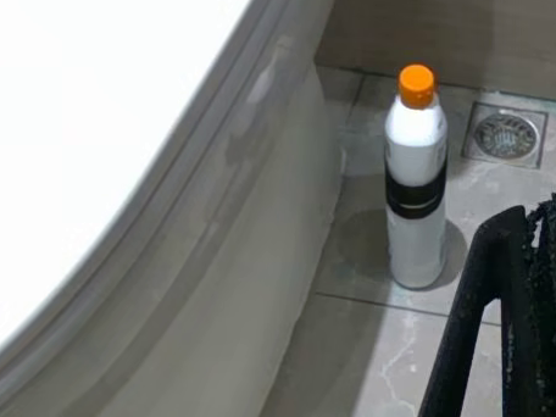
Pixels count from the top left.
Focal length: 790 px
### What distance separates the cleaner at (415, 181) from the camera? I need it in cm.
That's 73.8 cm.

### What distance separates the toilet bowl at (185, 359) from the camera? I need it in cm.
That's 68.7 cm.

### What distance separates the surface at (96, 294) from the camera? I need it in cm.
That's 42.4 cm.

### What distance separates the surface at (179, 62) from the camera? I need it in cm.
That's 47.2 cm.

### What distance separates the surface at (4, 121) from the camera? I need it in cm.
That's 45.0 cm.

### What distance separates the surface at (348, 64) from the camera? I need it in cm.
That's 111.1 cm.

